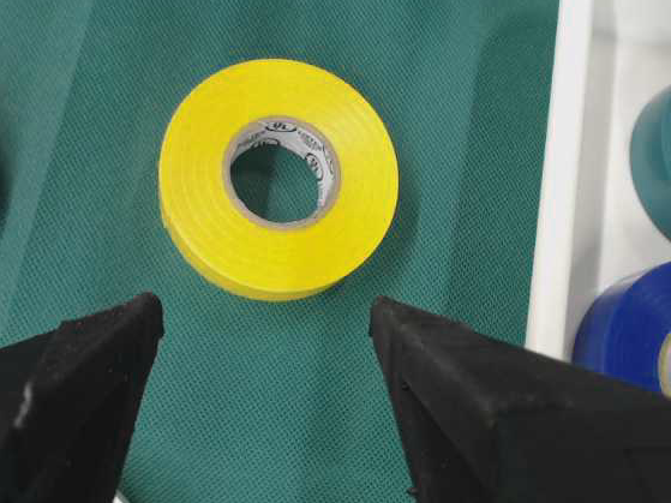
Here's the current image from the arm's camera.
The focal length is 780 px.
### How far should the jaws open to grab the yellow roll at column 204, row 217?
Around 7.3 centimeters, I'd say.

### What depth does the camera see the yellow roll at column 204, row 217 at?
Around 22.8 centimeters.

